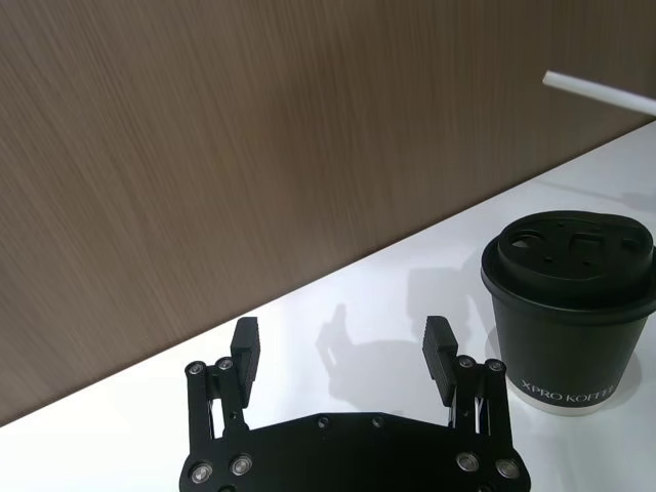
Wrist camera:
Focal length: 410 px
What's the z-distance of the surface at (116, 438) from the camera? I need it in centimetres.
around 28cm
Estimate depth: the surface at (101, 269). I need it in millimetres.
around 328mm
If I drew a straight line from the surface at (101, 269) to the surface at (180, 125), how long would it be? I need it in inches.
around 5in
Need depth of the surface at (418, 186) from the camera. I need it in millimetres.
around 443mm
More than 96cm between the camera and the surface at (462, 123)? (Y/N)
N
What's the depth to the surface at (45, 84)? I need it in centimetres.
around 26cm
